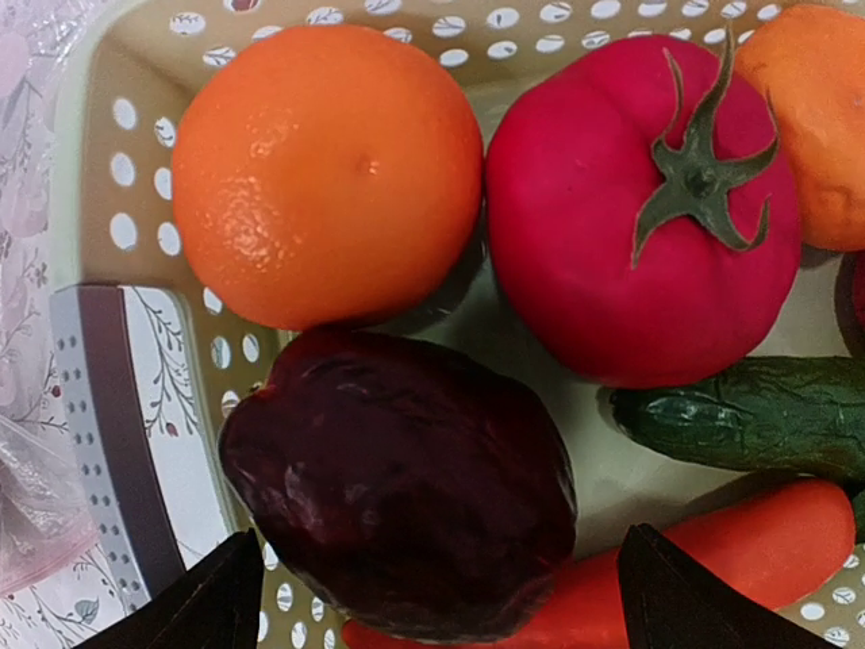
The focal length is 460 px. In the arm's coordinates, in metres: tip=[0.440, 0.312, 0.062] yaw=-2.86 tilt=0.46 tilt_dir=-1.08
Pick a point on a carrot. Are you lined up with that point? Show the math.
Carrot: at (779, 544)
Where the gripper would land: (440, 557)
Gap right in the image: about 0.095 m
Gap up in the image: about -0.012 m (as if seen from straight overhead; perspective puts the point's pixel above the landing spot)
Image right, in the arm's axes = (cos(yaw), sin(yaw)) = (cos(-2.86), sin(-2.86)) = (-0.961, -0.278)
Image up, in the arm's axes = (-sin(yaw), cos(yaw)) = (0.278, -0.961)
Move = gap right * image right + gap up * image up = 0.095 * (-0.961, -0.278) + (-0.012) * (0.278, -0.961) = (-0.095, -0.015) m
Goal = tip + move = (0.440, 0.312) + (-0.095, -0.015) = (0.345, 0.297) m
Length of the move = sqrt((-0.095)^2 + (-0.015)^2) = 0.096 m
Lined up (within 0.02 m)? 0.096 >= 0.02, so no
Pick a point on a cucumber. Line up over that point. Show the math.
Cucumber: at (788, 413)
Where the gripper would land: (440, 557)
Gap right in the image: about 0.094 m
Gap up in the image: about 0.026 m
Image right, in the arm's axes = (cos(yaw), sin(yaw)) = (cos(-2.86), sin(-2.86)) = (-0.961, -0.278)
Image up, in the arm's axes = (-sin(yaw), cos(yaw)) = (0.278, -0.961)
Move = gap right * image right + gap up * image up = 0.094 * (-0.961, -0.278) + 0.026 * (0.278, -0.961) = (-0.083, -0.051) m
Goal = tip + move = (0.440, 0.312) + (-0.083, -0.051) = (0.357, 0.261) m
Length of the move = sqrt((-0.083)^2 + (-0.051)^2) = 0.097 m
Lined up before moving (within 0.02 m)? 0.097 >= 0.02, so no
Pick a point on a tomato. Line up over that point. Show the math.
Tomato: at (644, 296)
Where the gripper would land: (440, 557)
Gap right in the image: about 0.039 m
Gap up in the image: about 0.056 m
Image right, in the arm's axes = (cos(yaw), sin(yaw)) = (cos(-2.86), sin(-2.86)) = (-0.961, -0.278)
Image up, in the arm's axes = (-sin(yaw), cos(yaw)) = (0.278, -0.961)
Move = gap right * image right + gap up * image up = 0.039 * (-0.961, -0.278) + 0.056 * (0.278, -0.961) = (-0.022, -0.065) m
Goal = tip + move = (0.440, 0.312) + (-0.022, -0.065) = (0.418, 0.247) m
Length of the move = sqrt((-0.022)^2 + (-0.065)^2) = 0.069 m
Lined up before moving (within 0.02 m)? 0.069 >= 0.02, so no
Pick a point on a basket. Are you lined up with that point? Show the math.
Basket: at (142, 64)
Where the gripper would land: (440, 557)
Gap right in the image: about -0.065 m
Gap up in the image: about 0.114 m
Image right, in the arm's axes = (cos(yaw), sin(yaw)) = (cos(-2.86), sin(-2.86)) = (-0.961, -0.278)
Image up, in the arm's axes = (-sin(yaw), cos(yaw)) = (0.278, -0.961)
Move = gap right * image right + gap up * image up = -0.065 * (-0.961, -0.278) + 0.114 * (0.278, -0.961) = (0.094, -0.091) m
Goal = tip + move = (0.440, 0.312) + (0.094, -0.091) = (0.534, 0.221) m
Length of the move = sqrt(0.094^2 + (-0.091)^2) = 0.131 m
Lined up (within 0.02 m)? 0.131 >= 0.02, so no
